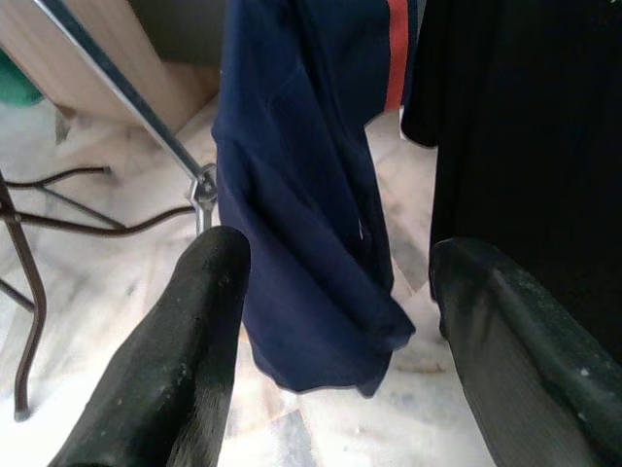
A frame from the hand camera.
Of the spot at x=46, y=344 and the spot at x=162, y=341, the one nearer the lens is the spot at x=162, y=341.
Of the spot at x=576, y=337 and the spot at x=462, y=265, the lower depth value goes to the spot at x=576, y=337.
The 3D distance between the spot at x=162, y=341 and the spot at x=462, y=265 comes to 6.3 centimeters.
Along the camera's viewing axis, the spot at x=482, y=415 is 7.5 centimeters out.
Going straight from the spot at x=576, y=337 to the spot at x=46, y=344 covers 109.0 centimeters.
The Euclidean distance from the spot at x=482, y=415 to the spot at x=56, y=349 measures 104.0 centimeters.
